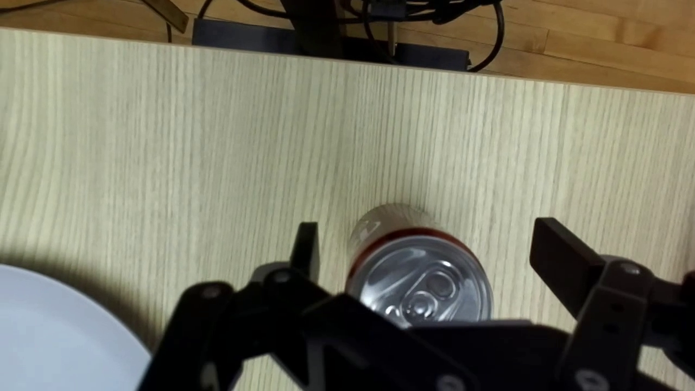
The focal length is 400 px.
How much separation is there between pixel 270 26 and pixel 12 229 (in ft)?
2.846

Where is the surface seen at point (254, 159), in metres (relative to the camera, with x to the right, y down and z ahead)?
(-0.061, -0.023, 0.254)

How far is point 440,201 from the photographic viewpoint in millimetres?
255

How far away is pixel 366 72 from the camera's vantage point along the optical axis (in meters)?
0.250

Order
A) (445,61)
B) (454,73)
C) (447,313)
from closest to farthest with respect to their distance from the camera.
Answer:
(447,313) → (454,73) → (445,61)

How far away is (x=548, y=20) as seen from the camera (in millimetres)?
1017

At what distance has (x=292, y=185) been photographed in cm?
25.4

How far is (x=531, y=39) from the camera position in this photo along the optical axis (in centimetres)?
101.9

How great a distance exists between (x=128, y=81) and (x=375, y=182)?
168 mm

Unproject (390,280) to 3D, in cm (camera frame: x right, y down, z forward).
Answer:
(1.5, 3.2, 15.1)

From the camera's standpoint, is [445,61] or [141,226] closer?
[141,226]

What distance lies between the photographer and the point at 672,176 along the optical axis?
0.826ft

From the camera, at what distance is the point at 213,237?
257 mm

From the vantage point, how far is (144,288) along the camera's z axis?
0.854ft

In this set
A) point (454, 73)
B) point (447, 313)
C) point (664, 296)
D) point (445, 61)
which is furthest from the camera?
point (445, 61)

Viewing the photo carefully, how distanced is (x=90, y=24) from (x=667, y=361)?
4.311 ft

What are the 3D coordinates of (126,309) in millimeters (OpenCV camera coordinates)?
(-147, 75, 262)

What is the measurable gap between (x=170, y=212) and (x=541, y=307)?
24.7 centimetres

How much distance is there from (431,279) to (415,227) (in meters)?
0.023

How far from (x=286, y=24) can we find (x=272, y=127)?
33.41 inches

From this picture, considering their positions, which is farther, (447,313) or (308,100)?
(308,100)

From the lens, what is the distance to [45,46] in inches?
9.85

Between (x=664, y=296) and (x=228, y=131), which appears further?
(x=228, y=131)
